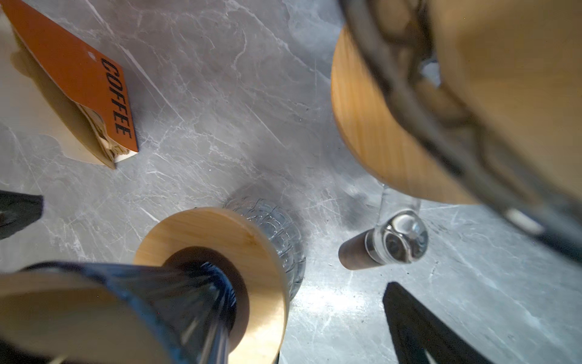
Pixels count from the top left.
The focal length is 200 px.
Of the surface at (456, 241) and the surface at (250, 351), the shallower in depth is the surface at (250, 351).
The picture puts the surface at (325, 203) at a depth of 21 cm.
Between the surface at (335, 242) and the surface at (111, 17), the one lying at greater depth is the surface at (111, 17).
